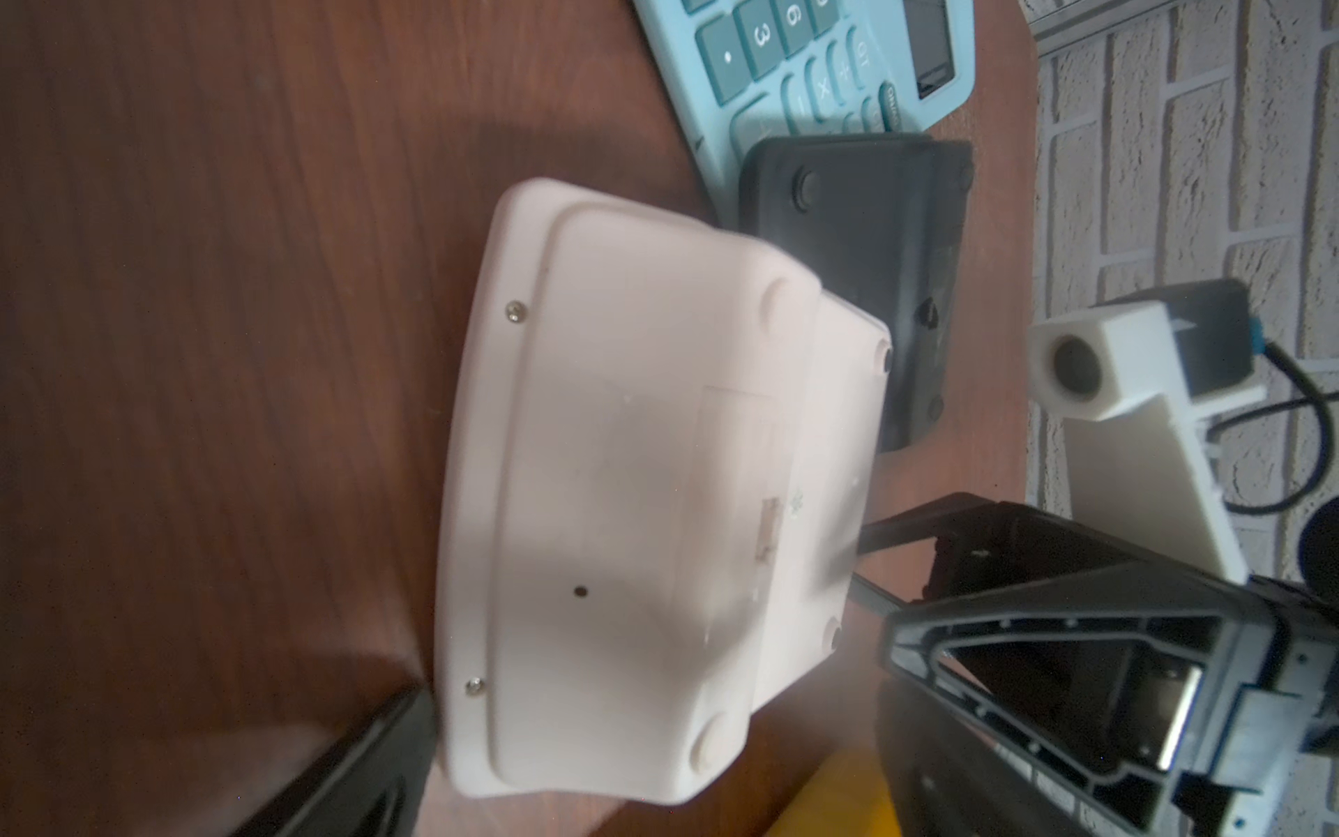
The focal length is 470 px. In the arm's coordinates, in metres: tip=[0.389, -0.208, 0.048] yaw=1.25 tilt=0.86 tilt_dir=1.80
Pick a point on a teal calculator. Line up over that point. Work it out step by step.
Teal calculator: pixel (769, 68)
Where the gripper would land: (659, 697)
Gap right in the picture ≈ 0.061 m
Gap up in the picture ≈ 0.148 m
Picture right, in the arm's axes = (cos(yaw), sin(yaw)) = (cos(1.25), sin(1.25)) = (0.315, 0.949)
Picture up, in the arm's axes = (-sin(yaw), cos(yaw)) = (-0.949, 0.315)
Move = gap right × picture right + gap up × picture up = 0.061 × (0.315, 0.949) + 0.148 × (-0.949, 0.315) = (-0.121, 0.105) m
New position = tip + move = (0.389, -0.208) + (-0.121, 0.105) = (0.268, -0.103) m
Length of the move = √((-0.121)² + 0.105²) = 0.160 m
Lined up before moving (within 0.02 m)? 0.160 ≥ 0.02, so no
